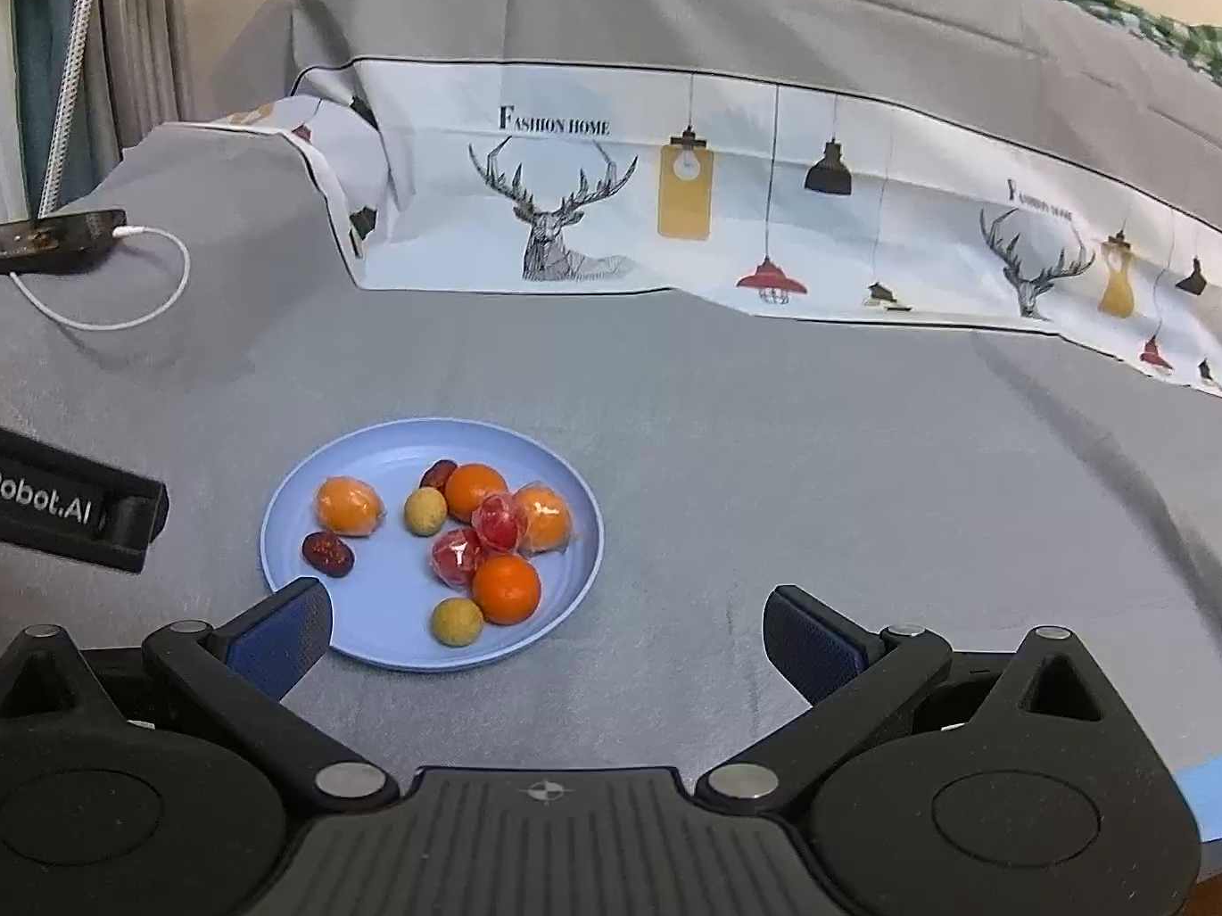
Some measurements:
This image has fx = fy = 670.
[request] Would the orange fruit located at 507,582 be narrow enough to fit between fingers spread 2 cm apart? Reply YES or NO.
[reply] NO.
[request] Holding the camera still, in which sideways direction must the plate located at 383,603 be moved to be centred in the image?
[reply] Right.
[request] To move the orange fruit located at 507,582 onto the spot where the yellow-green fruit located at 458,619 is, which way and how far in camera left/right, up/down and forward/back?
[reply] 2.5 cm to the left; 1.7 cm down; 1.2 cm back.
